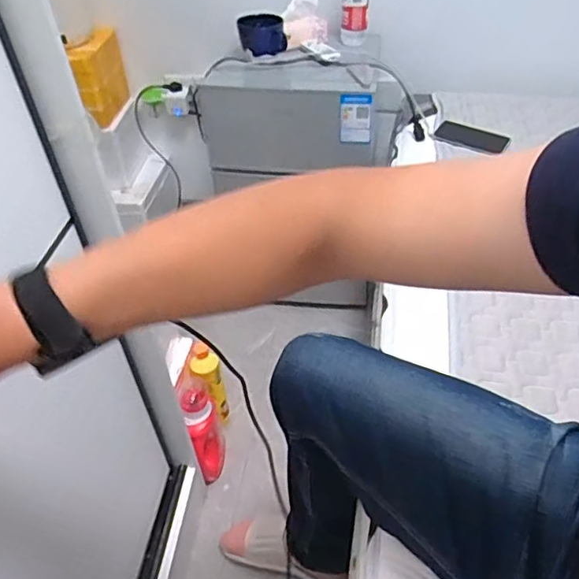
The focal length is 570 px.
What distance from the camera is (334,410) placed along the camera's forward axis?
0.640 metres

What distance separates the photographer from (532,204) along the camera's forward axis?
303 mm

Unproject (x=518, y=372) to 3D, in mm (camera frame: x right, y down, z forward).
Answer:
(345, 124, 824)

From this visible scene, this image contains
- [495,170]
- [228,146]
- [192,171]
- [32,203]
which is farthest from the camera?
[192,171]

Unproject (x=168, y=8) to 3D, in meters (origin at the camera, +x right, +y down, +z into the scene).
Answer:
(-0.350, -0.824, 1.720)

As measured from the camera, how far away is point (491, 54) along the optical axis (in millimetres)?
1413

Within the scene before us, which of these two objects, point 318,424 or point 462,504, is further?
point 318,424

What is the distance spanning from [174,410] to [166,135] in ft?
3.502

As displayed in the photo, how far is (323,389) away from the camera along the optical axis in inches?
25.75

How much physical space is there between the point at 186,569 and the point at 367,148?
3.211 ft

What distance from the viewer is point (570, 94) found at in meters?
1.537

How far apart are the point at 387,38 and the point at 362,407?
3.810 feet

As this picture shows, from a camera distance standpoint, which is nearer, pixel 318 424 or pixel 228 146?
pixel 318 424

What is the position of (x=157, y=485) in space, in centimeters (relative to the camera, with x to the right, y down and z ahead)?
(-23.6, 35.4, 103.2)

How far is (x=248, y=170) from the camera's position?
138.7 centimetres

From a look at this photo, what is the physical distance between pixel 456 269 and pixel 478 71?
131.0cm

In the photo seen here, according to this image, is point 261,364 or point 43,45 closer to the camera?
point 43,45

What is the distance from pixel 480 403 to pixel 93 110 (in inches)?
54.04

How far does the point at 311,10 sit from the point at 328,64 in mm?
179

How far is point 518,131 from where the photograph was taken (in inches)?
53.37

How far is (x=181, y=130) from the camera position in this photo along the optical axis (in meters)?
1.797

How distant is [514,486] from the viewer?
21.36 inches

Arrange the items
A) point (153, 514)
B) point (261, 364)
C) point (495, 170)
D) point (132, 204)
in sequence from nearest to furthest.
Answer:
point (495, 170) → point (153, 514) → point (261, 364) → point (132, 204)
